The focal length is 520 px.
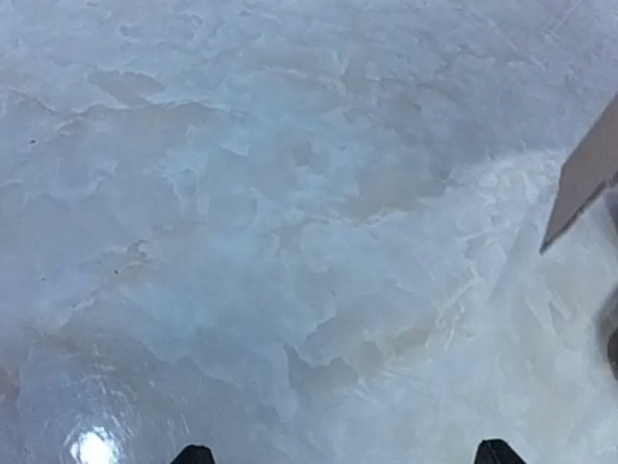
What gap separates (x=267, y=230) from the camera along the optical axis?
0.573 feet

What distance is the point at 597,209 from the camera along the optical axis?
23.3 cm

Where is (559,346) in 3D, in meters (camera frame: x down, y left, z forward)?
(0.046, -0.098, 0.187)

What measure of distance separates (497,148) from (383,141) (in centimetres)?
6.0

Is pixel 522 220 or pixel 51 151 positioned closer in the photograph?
pixel 51 151

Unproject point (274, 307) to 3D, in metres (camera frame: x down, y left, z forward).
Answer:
(0.024, 0.011, 0.162)

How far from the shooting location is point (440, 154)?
8.49 inches

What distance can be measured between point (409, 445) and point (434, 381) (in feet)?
0.078

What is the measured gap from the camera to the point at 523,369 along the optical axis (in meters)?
0.177

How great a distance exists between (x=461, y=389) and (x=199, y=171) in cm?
11.6

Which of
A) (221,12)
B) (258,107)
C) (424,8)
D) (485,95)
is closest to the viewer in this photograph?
(258,107)

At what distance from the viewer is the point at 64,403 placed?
129mm

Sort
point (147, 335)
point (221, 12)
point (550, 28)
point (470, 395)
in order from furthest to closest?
1. point (550, 28)
2. point (221, 12)
3. point (470, 395)
4. point (147, 335)

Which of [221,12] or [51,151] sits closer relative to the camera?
[51,151]

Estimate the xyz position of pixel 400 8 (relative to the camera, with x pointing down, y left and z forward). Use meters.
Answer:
(-0.120, -0.049, 0.261)

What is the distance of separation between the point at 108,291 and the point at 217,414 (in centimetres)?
4.8

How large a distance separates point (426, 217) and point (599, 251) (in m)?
0.095

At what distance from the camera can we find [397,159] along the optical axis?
20.7 centimetres

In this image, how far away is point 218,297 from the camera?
15.9 centimetres

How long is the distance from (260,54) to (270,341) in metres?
0.122

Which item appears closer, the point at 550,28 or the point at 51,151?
the point at 51,151

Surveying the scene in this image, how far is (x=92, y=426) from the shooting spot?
12.9cm

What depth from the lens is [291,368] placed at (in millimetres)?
154
